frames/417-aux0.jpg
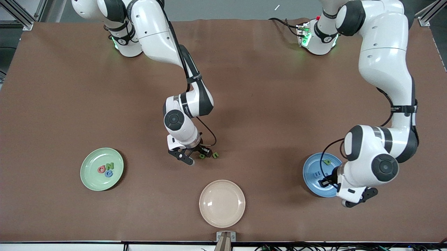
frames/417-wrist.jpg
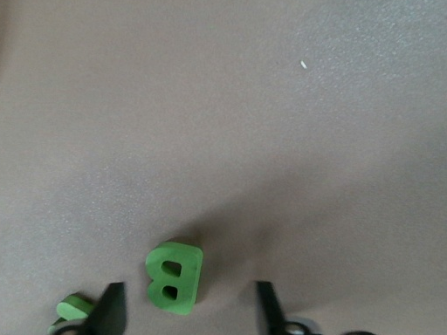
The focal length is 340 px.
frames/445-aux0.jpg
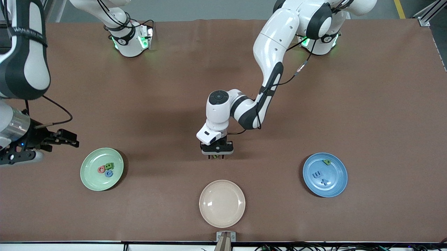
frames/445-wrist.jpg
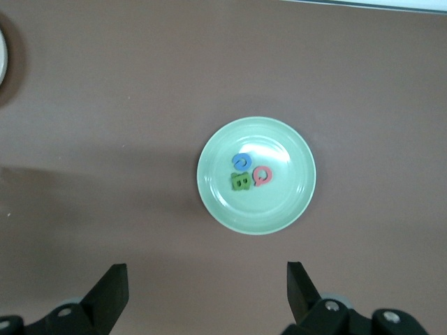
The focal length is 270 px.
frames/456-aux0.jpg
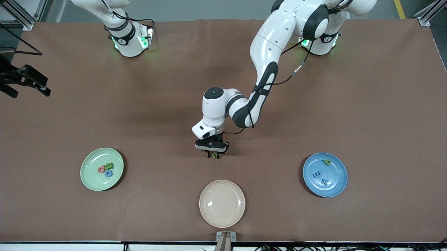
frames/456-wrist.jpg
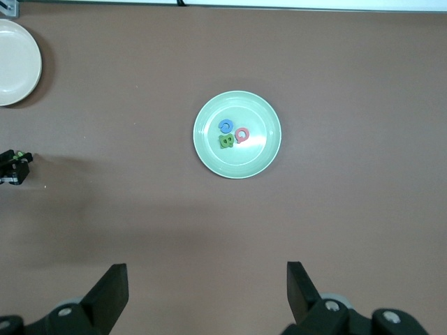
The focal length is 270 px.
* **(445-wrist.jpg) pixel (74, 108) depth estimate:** 48.8 cm
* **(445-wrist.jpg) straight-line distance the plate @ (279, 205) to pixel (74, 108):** 40.6 cm
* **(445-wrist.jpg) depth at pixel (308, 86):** 46.0 cm
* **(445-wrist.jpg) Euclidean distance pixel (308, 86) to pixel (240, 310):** 41.7 cm
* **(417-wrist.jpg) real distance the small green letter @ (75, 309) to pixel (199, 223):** 7.5 cm
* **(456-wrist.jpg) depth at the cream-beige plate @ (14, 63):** 62.9 cm
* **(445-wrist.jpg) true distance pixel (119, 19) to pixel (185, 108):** 19.7 cm
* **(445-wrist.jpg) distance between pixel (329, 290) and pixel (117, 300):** 44.8 cm
